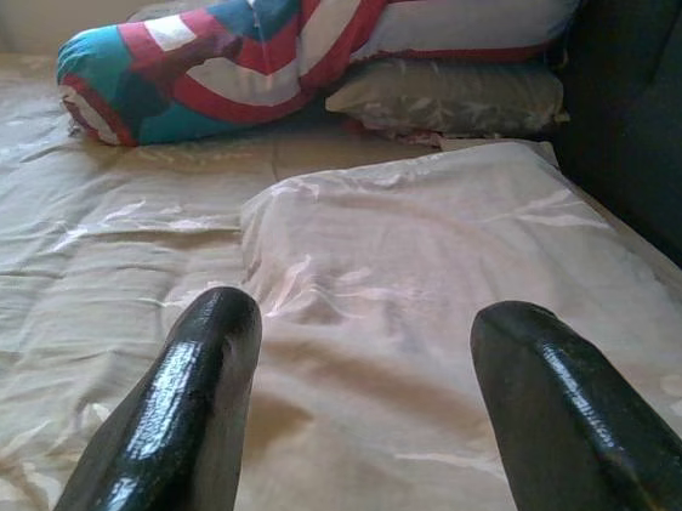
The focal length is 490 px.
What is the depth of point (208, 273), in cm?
59.9
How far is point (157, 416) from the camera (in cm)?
6.1
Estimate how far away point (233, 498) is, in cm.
8.0
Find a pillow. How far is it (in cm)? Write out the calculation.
Pixel: (464, 100)
Opposite edges: (333, 94), (561, 102)
Size in the image = sqrt((561 - 333)^2 + (102 - 94)^2) = 228 px
True size: about 40.1 cm
Distance = focal length * true size / size in the image = 490 * 40.1 / 228 = 86.2 cm
